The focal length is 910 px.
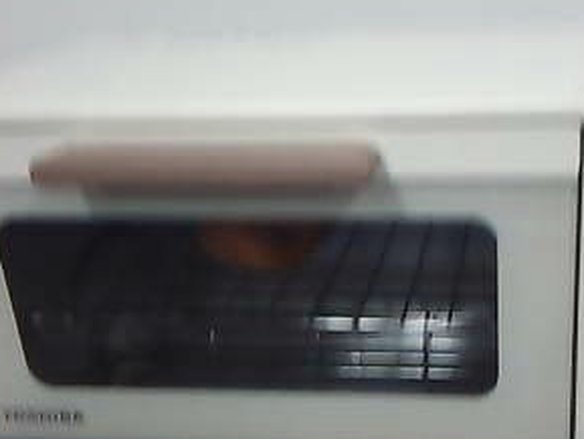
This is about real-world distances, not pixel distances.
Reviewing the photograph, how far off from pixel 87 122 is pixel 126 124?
1.6 centimetres

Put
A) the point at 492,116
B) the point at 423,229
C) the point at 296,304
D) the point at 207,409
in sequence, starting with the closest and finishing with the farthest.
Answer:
the point at 492,116
the point at 423,229
the point at 296,304
the point at 207,409

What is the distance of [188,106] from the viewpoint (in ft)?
1.287

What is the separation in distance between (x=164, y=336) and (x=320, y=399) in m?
0.077

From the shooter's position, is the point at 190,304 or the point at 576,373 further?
the point at 190,304

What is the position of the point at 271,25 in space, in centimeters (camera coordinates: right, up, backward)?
(-1.5, 16.1, -78.5)

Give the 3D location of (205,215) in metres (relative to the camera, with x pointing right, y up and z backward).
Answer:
(-0.036, 0.001, -0.393)

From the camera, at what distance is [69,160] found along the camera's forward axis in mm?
375

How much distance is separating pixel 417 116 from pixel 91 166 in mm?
127

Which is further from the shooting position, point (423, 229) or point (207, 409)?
point (207, 409)

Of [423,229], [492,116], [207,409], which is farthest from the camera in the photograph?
[207,409]

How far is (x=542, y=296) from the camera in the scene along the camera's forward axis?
1.220 feet

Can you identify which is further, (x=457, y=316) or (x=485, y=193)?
(x=457, y=316)

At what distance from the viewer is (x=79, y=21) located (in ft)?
2.665

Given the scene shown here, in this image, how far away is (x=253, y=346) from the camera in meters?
0.417

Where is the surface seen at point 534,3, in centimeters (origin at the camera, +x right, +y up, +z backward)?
(19.7, 17.6, -73.9)

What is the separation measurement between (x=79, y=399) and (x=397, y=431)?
0.498 ft

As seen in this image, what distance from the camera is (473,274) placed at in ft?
1.238

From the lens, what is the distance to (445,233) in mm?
374

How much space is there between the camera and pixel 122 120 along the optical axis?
0.386 meters

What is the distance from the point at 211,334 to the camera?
0.420 m

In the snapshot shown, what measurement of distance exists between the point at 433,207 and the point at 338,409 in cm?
11.1

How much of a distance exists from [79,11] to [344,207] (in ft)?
1.647
